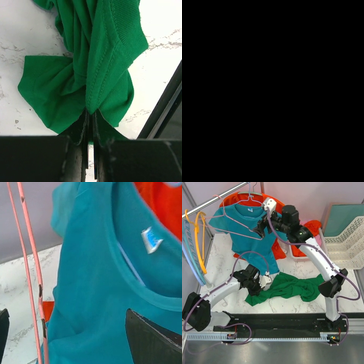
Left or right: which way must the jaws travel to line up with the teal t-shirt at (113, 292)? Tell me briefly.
Right, no doubt.
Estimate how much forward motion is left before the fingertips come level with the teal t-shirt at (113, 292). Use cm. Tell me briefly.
I'd say 11.7 cm.
